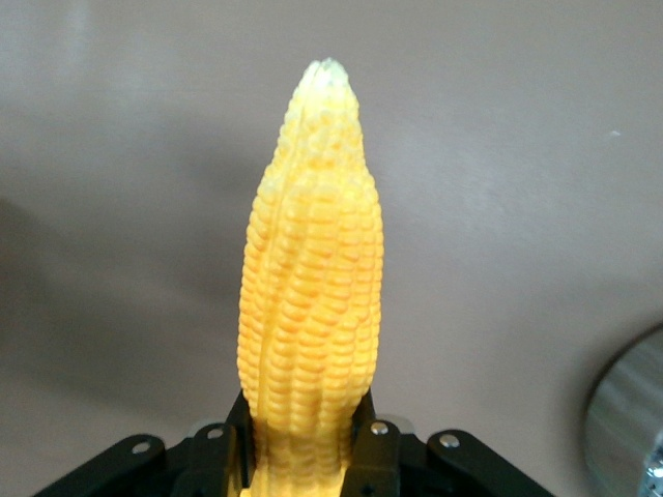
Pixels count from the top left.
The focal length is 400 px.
What's the distance from my viewpoint to pixel <288, 120>, in mm? Format: JSON Answer: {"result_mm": 115}
What's the distance from my viewpoint to pixel <623, 222>, in mm? Format: JSON Answer: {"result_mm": 347}
What's the distance from my viewpoint to pixel <338, 458>, in mm? Format: JSON Answer: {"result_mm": 125}
What's the distance from my viewpoint to pixel <143, 69>, in mm? Format: JSON Answer: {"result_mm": 341}
What's the distance from my viewpoint to pixel <513, 69>, in mm? Format: JSON Answer: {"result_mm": 327}
